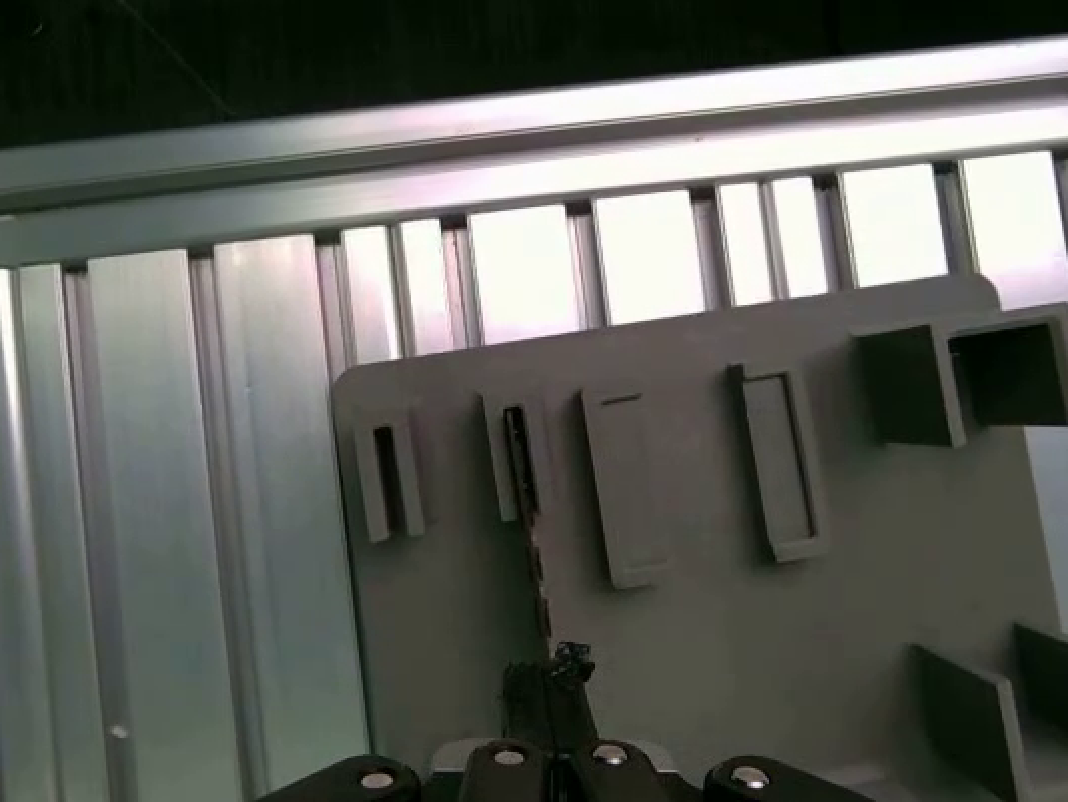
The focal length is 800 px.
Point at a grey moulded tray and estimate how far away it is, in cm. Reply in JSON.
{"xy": [778, 504], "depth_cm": 23.0}
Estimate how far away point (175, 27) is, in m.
1.07
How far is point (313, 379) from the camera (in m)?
0.24
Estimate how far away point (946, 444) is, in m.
0.21
